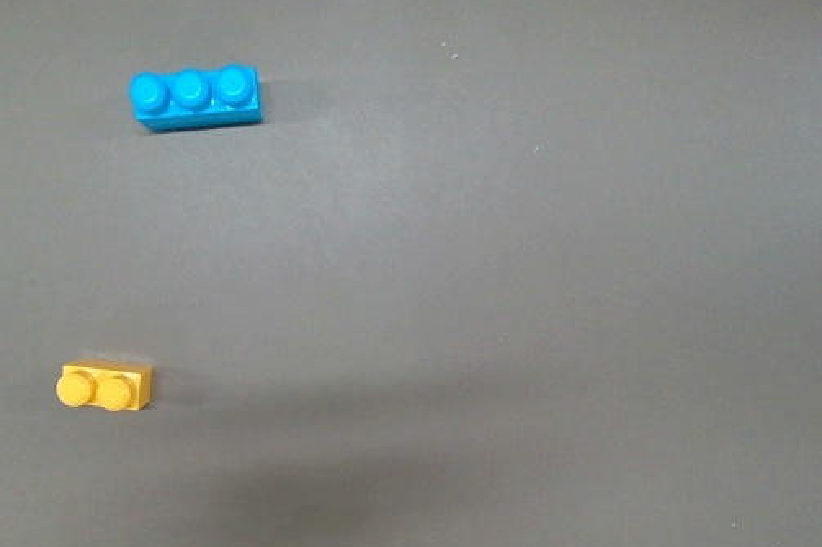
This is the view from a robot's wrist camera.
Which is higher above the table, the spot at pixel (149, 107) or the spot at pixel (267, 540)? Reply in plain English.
The spot at pixel (149, 107) is higher.
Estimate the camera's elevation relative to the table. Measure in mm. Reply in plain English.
It's 538mm up.
